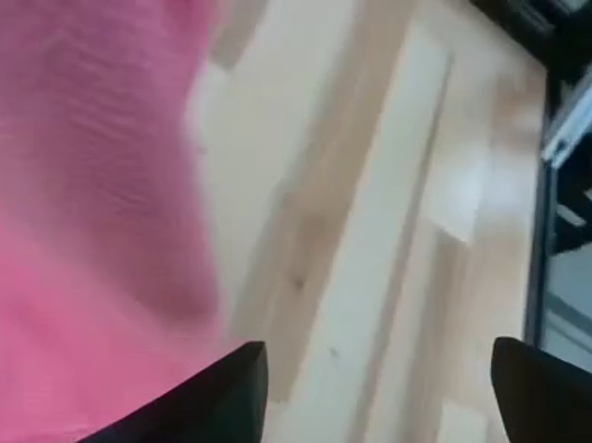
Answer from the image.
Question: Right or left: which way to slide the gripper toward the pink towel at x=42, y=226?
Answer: Confirmed: left.

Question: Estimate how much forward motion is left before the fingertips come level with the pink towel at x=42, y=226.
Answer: 9 cm ahead.

